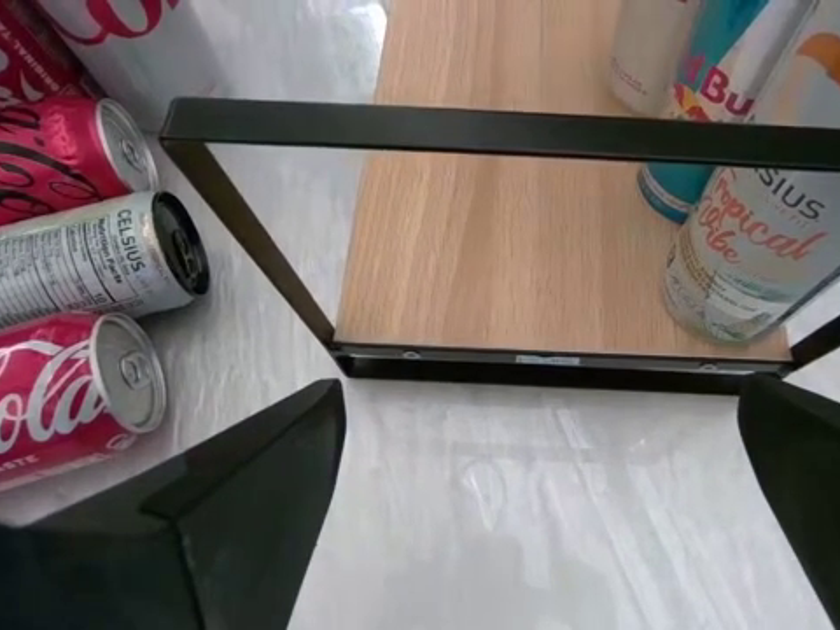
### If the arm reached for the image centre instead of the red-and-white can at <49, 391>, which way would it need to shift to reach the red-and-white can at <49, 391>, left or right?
Left.

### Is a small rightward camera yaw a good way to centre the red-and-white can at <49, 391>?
No.

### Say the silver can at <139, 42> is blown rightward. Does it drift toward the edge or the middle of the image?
The middle.

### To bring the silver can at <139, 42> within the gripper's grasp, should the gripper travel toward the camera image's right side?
No.

